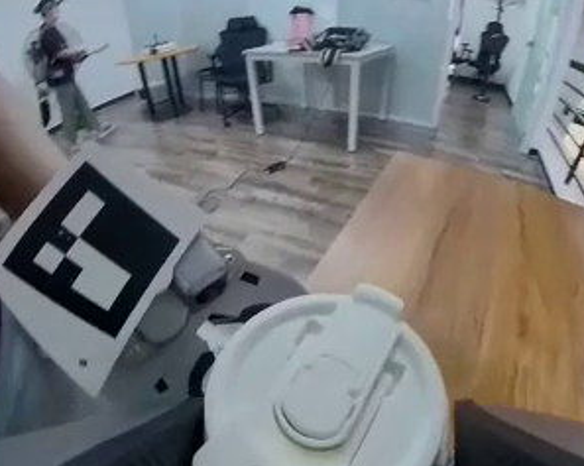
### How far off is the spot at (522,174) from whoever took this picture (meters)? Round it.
2.0 meters

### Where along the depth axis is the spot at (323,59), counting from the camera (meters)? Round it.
1.9 meters

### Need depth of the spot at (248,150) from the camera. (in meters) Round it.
2.5 meters

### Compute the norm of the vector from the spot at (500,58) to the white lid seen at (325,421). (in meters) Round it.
5.3 meters

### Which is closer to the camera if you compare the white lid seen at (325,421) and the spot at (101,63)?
the white lid seen at (325,421)

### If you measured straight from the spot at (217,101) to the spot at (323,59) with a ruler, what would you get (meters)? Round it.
2.2 meters

